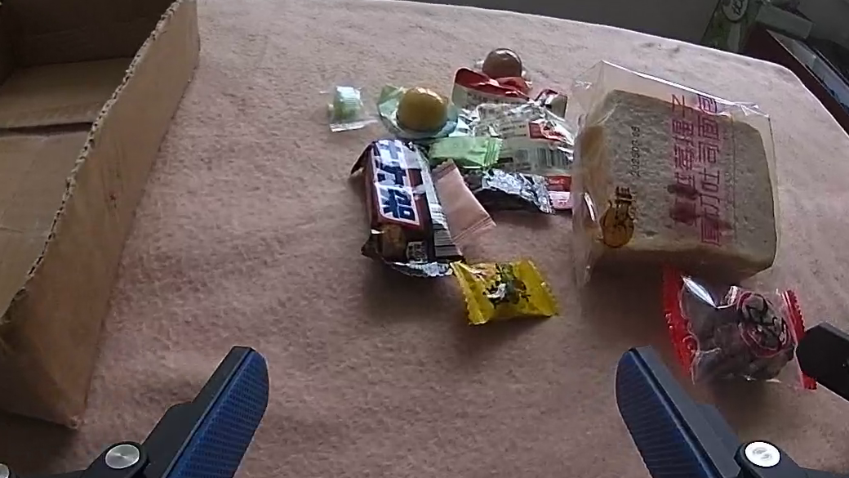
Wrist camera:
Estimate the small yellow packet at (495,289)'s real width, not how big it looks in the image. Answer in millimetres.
23 mm
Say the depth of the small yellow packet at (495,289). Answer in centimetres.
Roughly 18.7 cm from the viewpoint.
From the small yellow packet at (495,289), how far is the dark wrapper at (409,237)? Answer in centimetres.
Looks like 3.9 cm.
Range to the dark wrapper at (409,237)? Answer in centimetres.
The depth is 19.7 cm.
